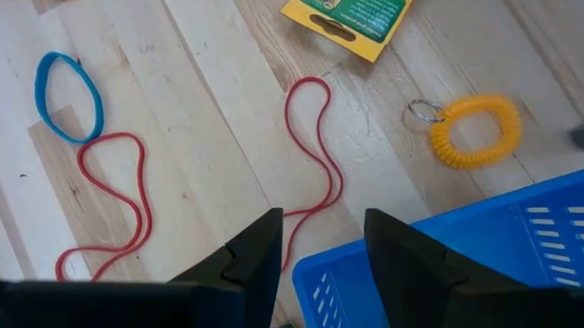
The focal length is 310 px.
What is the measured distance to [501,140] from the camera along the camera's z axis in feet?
0.637

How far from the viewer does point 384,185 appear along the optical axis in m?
0.200

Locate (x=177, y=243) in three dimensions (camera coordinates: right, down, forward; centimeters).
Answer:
(-7.8, 5.4, 20.9)

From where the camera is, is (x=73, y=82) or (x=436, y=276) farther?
(x=73, y=82)

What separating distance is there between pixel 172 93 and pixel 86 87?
6.6 centimetres

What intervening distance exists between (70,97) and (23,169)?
0.202 ft

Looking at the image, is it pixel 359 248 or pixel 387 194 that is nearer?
pixel 359 248

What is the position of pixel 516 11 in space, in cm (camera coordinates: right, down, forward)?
(14.9, -10.1, 20.3)

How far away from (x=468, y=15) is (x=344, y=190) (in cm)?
14.3

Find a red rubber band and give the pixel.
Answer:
(309, 146)

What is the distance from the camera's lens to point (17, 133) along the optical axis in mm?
228

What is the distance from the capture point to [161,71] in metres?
0.223

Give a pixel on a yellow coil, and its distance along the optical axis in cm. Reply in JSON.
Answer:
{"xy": [476, 133], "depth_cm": 19.8}

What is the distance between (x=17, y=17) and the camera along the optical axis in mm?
237

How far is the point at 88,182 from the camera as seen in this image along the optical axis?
220mm

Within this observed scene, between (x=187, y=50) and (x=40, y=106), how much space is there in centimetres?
11.6

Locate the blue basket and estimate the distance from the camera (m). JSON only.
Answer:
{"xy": [486, 252], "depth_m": 0.189}

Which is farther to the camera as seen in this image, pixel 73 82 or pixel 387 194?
pixel 73 82

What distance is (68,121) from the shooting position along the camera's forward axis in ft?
0.740

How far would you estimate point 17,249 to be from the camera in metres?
0.220
